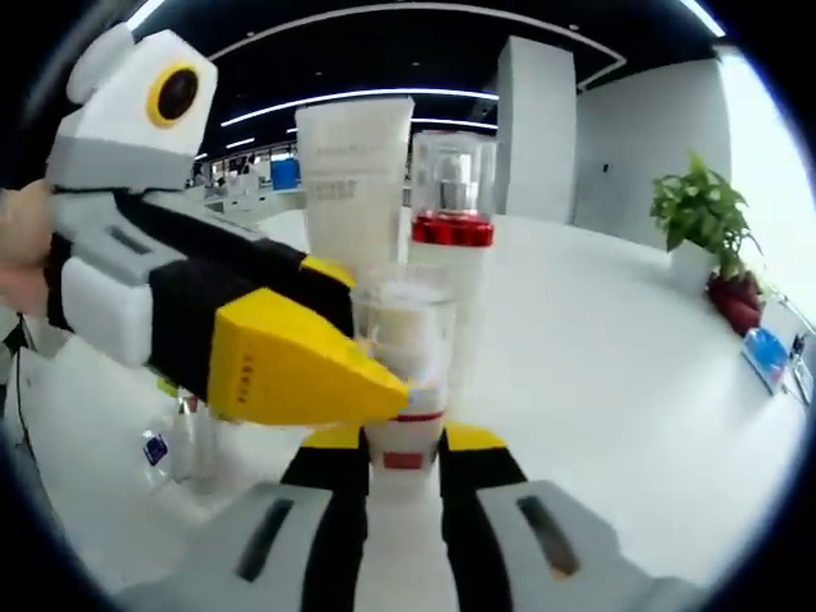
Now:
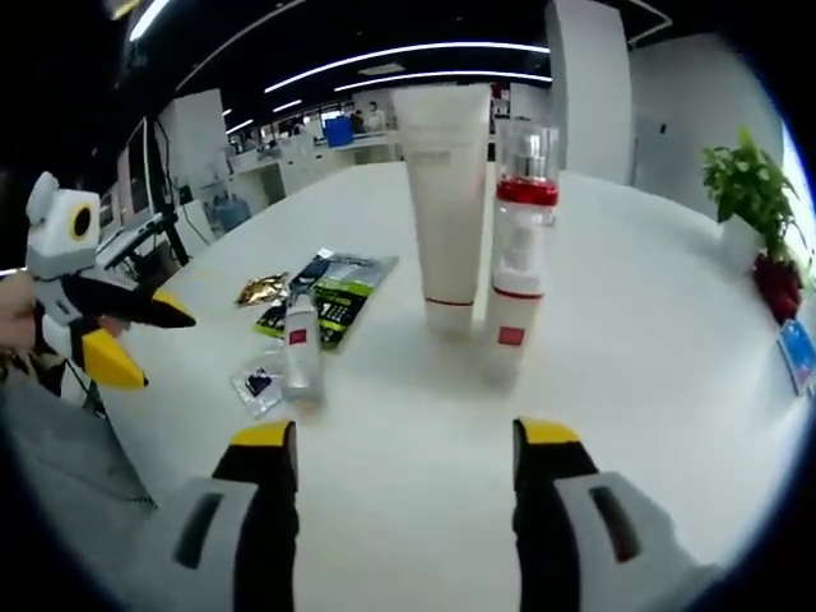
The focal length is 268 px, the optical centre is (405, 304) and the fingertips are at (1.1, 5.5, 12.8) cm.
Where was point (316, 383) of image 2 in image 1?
[203, 463]
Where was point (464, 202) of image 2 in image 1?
[373, 245]
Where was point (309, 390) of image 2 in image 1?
[196, 474]
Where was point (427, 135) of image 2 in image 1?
[337, 160]
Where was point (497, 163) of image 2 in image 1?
[415, 200]
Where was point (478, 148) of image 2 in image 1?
[394, 176]
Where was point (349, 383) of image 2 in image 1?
[254, 452]
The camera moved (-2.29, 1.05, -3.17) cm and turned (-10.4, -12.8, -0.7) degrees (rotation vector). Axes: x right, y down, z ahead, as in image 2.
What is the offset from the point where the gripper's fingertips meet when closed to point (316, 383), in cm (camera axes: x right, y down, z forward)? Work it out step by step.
Same point in image 1: (203, 463)
Lens distortion: too large to triangulate
Depth ≈ 16.9 cm
Right of the camera ≈ -6.0 cm
Down from the camera ≈ 5.3 cm
Offset = (right, down, depth) - fingertips = (-6.0, 5.3, 16.9) - (1.1, 5.5, 12.8) = (-7.1, -0.2, 4.1) cm
Between the fingers? no
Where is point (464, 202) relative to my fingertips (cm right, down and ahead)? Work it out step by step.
Same point in image 1: (373, 245)
Lens distortion: too large to triangulate
Depth ≈ 15.4 cm
Right of the camera ≈ 3.7 cm
Down from the camera ≈ -6.3 cm
Offset = (right, down, depth) - fingertips = (3.7, -6.3, 15.4) - (1.1, 5.5, 12.8) = (2.6, -11.8, 2.6) cm
Between the fingers? no
